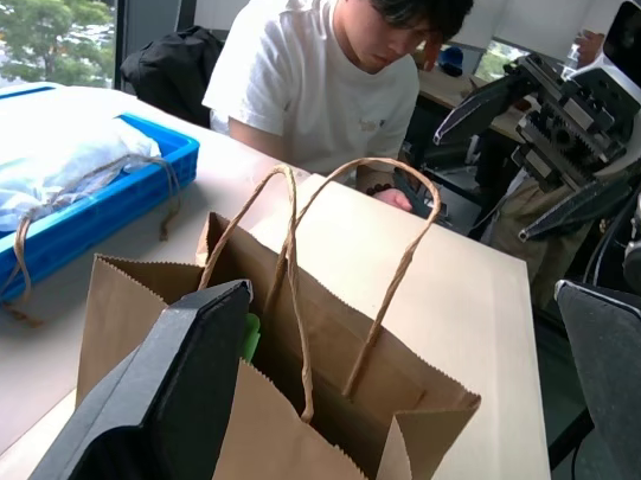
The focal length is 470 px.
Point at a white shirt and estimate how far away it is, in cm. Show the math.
Position in the image: (320, 75)
Endpoints: (227, 42), (410, 117)
Size in pixels = √((410 - 227)² + (117 - 42)²) = 198 px
True size ≈ 40.0 cm
Depth = focal length · true size / size in pixels = 470 · 40.0 / 198 = 94.9 cm
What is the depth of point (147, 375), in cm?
6.6
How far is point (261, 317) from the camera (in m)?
0.293
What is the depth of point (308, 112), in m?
0.904
